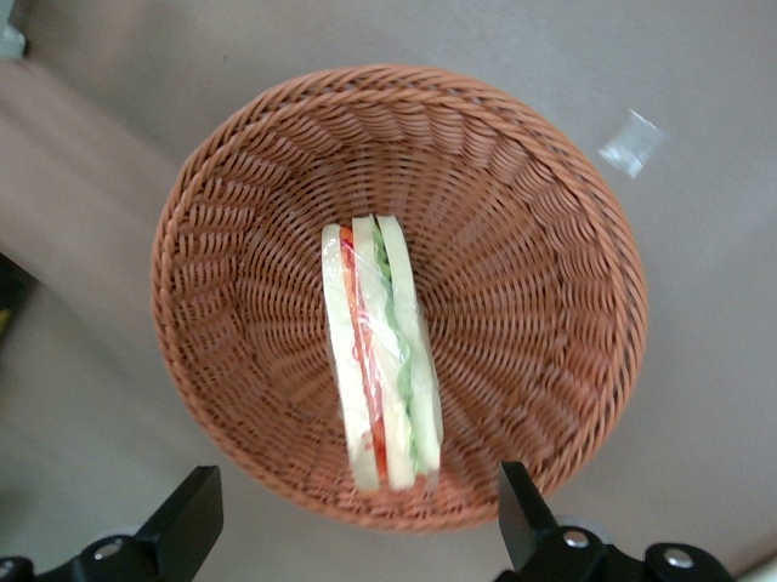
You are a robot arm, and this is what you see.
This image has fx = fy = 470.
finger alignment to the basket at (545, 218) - Right: 10.5cm, up: 7.9cm.
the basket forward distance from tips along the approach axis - 13.2cm.
